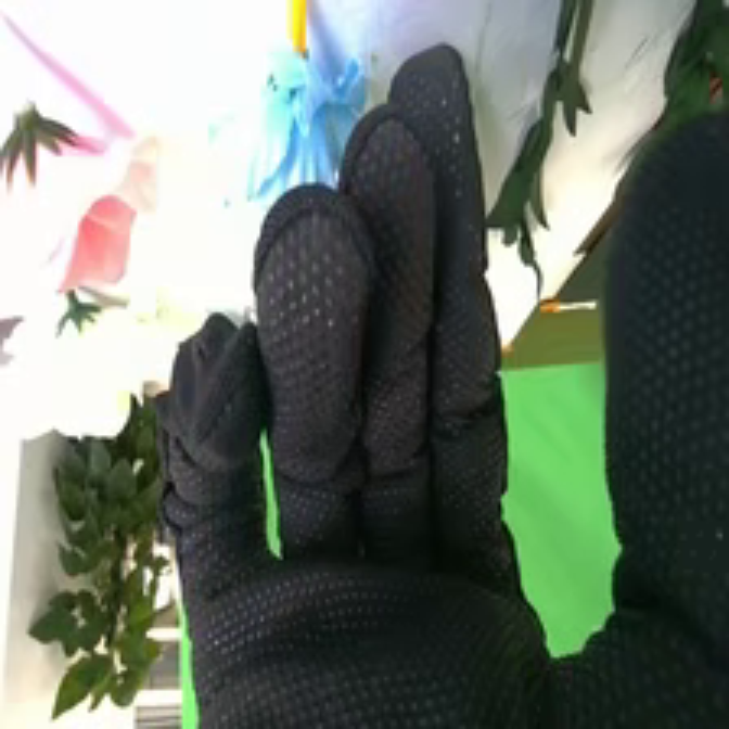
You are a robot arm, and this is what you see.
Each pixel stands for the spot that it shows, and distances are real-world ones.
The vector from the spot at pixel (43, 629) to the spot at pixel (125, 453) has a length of 74.5 centimeters.
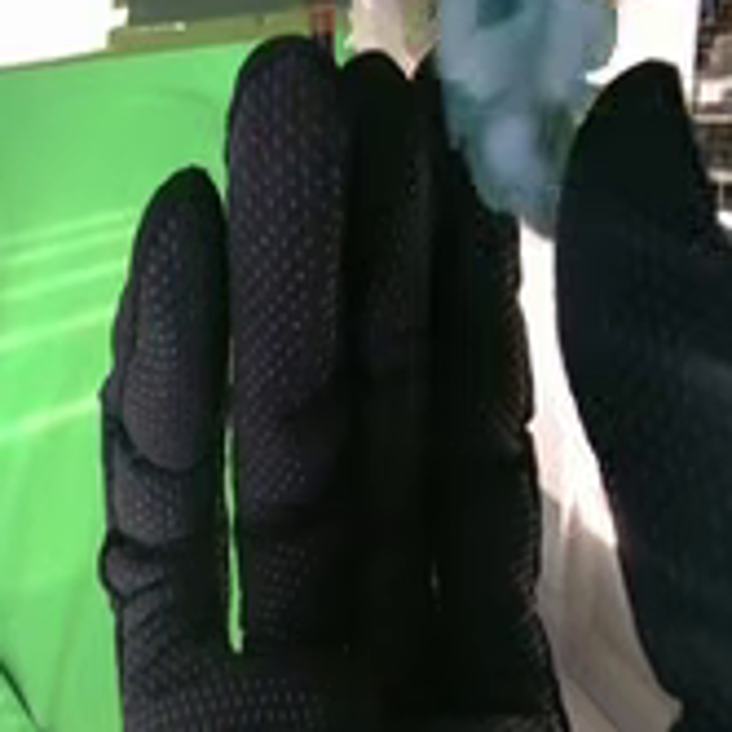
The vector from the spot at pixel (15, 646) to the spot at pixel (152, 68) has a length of 80.4 centimeters.
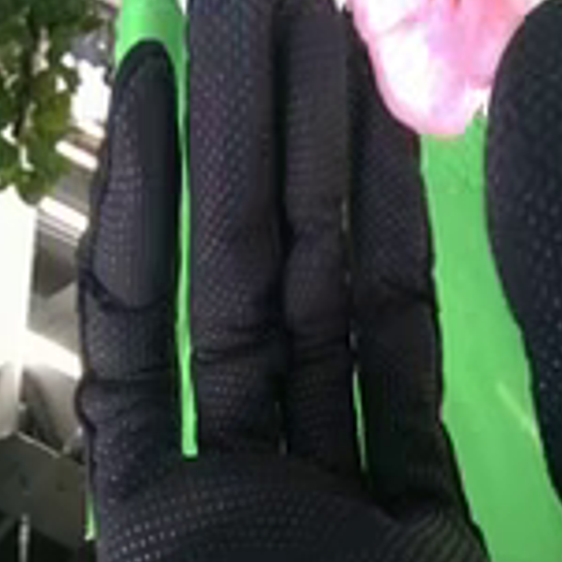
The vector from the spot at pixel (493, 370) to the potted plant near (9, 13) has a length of 267.5 centimeters.
